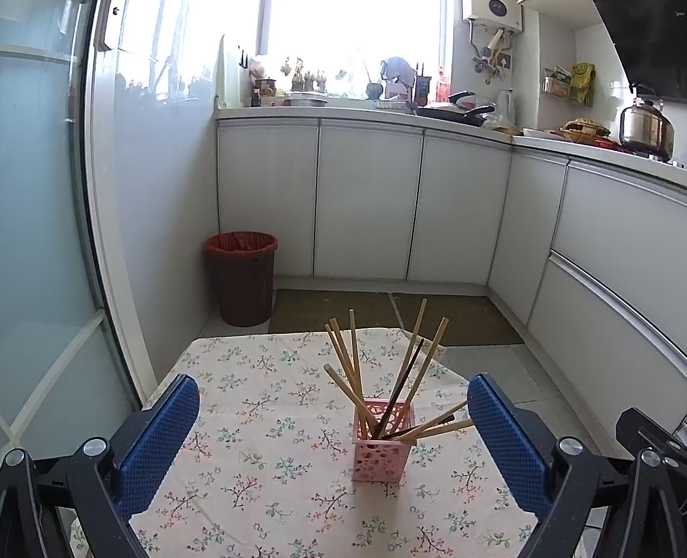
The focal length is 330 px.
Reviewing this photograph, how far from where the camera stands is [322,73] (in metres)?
1.561

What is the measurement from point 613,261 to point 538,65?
1.209m

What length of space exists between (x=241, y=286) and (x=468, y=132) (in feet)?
3.390

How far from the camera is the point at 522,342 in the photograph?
1170 millimetres

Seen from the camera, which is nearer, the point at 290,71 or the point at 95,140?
the point at 95,140

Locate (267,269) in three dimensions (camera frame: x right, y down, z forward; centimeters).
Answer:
(-26.0, -3.5, 112.4)

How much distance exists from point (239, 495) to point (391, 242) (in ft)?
3.728

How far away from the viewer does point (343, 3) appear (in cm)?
142.7

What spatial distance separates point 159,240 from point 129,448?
833 mm

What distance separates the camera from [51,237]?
282 millimetres

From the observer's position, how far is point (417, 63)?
5.116 feet

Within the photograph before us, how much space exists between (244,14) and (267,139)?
77.3 cm

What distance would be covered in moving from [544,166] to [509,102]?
0.743 meters

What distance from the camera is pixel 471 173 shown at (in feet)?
4.026

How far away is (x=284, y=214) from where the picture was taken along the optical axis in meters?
1.275

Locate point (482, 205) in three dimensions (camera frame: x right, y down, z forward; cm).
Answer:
(58.7, -31.2, 128.6)

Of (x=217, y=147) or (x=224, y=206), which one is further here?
(x=224, y=206)

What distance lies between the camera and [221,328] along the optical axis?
1142 millimetres

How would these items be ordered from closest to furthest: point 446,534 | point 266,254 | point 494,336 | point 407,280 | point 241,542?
point 241,542, point 446,534, point 266,254, point 494,336, point 407,280

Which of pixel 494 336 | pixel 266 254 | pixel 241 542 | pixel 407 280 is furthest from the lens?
pixel 407 280

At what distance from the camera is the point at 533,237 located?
107.3cm

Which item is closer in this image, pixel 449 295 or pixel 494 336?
pixel 494 336

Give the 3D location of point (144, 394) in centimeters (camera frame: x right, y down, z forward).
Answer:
(-35.4, 20.4, 48.8)
